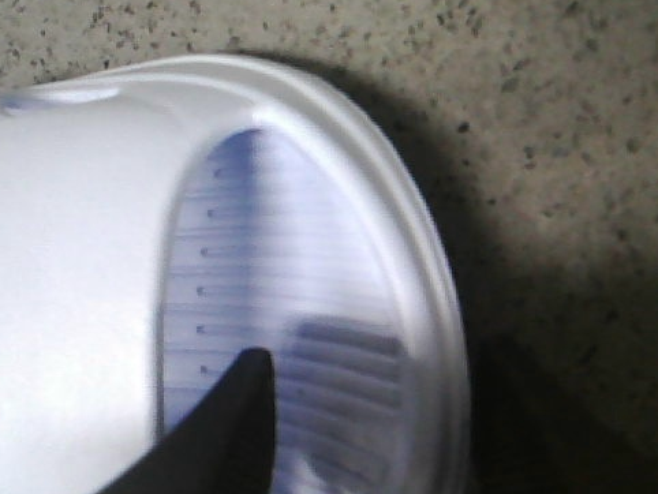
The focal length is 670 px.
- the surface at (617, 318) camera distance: 11.5 cm
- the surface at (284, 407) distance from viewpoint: 12.5 cm
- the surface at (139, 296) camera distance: 11.4 cm
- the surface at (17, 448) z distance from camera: 12.2 cm
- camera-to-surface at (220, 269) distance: 12.9 cm
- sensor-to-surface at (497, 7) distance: 12.4 cm
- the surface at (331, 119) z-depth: 11.8 cm
